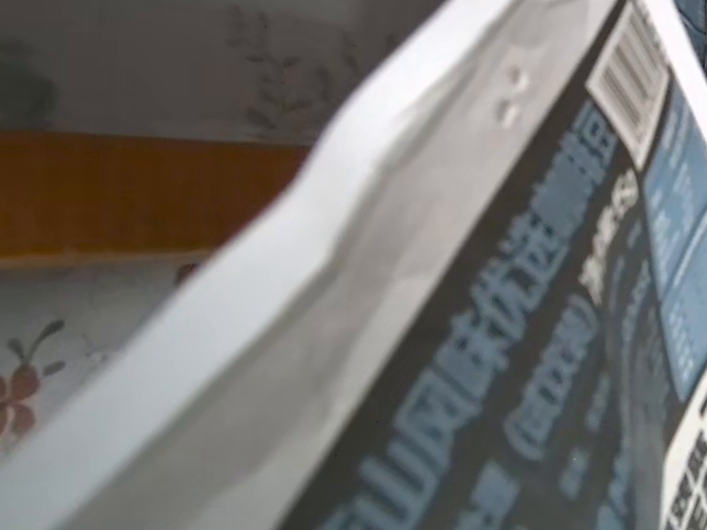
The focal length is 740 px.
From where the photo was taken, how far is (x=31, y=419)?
0.166 meters

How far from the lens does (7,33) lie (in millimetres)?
161

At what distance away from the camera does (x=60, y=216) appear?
143 mm

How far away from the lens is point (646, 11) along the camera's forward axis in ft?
0.291

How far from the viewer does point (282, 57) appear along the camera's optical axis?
186 millimetres

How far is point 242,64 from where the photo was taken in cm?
18.2

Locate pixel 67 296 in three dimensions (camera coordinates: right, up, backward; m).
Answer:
(-0.049, -0.004, -0.168)

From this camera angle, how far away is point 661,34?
3.54 inches

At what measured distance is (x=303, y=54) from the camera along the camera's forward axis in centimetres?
18.9

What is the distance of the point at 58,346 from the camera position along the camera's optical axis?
0.549 ft
